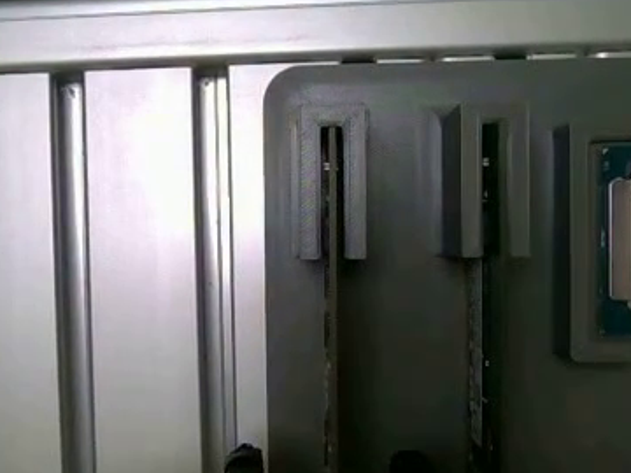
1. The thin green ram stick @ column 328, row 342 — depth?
164 millimetres
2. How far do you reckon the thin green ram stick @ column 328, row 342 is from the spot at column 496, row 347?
41 millimetres
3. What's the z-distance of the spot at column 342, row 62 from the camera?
188 millimetres
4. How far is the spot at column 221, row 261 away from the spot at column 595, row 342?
95 millimetres
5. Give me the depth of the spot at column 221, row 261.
186 millimetres
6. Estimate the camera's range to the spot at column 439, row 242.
175 millimetres
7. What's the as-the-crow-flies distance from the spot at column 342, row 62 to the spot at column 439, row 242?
55 millimetres
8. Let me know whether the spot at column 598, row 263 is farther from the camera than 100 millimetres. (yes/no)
yes
